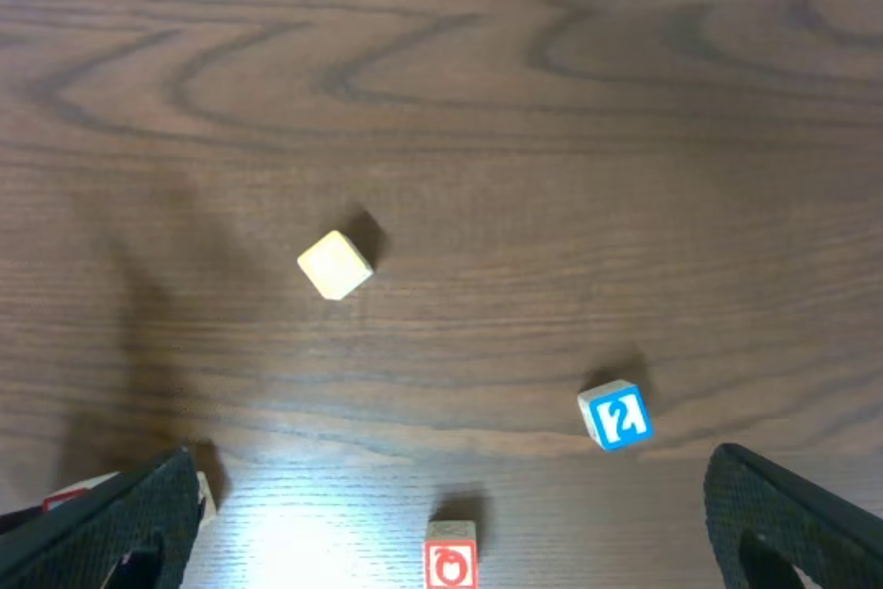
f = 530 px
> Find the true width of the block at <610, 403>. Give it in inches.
~1.3 inches
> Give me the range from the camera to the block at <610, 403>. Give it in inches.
~11.7 inches
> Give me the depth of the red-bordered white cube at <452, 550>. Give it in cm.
~29.8 centimetres
